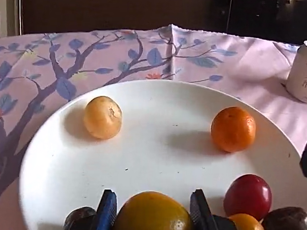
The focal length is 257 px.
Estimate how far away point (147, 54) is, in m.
0.41
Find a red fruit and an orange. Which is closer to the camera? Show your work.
Red fruit: at (248, 196), depth ≈ 17.9 cm
Orange: at (233, 128), depth ≈ 24.0 cm
Comparison: 17.9 < 24.0
Closer: red fruit
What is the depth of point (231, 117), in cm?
24.2
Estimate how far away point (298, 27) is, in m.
0.97
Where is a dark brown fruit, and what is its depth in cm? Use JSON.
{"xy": [286, 229], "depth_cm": 15.7}
